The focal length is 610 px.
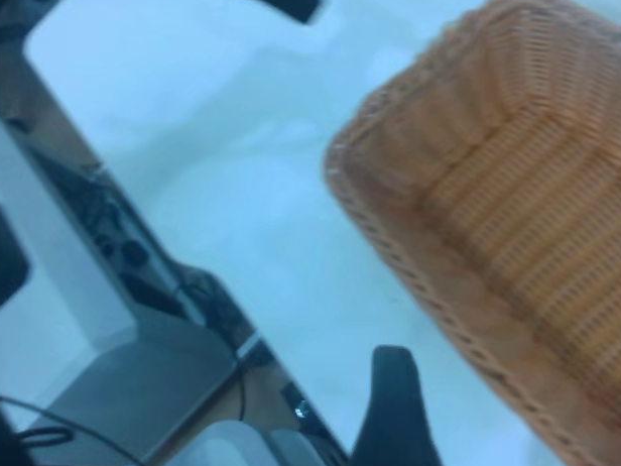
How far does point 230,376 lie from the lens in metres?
1.38

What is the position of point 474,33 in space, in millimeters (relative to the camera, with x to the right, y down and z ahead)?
(111, -135, 420)

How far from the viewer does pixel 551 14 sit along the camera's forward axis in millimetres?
401

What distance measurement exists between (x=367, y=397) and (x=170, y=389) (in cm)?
87.0

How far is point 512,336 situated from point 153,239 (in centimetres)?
130.2

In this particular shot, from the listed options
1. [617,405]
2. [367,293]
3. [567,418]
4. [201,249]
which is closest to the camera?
[567,418]

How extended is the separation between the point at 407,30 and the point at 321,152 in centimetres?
13.1

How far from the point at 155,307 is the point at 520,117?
0.95 m

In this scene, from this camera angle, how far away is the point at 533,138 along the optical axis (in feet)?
1.51

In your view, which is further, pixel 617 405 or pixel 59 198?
pixel 59 198

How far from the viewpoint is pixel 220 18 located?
0.64 m

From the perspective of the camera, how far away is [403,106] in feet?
1.41

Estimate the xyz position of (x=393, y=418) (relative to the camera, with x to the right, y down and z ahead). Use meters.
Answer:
(0.013, 0.029, 0.096)

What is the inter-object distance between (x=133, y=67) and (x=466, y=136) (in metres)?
0.39

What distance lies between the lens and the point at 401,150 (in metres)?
0.45

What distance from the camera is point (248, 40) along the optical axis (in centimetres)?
61.6

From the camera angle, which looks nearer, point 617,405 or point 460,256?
point 617,405

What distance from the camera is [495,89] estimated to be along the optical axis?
45.8cm

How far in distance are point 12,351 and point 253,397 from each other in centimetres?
52.9

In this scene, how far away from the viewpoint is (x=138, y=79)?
663 mm

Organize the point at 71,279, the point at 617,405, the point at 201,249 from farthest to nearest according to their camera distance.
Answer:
the point at 71,279 → the point at 201,249 → the point at 617,405

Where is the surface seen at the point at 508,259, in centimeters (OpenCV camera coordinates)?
(14.0, 1.9, 43.7)

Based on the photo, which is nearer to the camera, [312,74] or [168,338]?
[312,74]
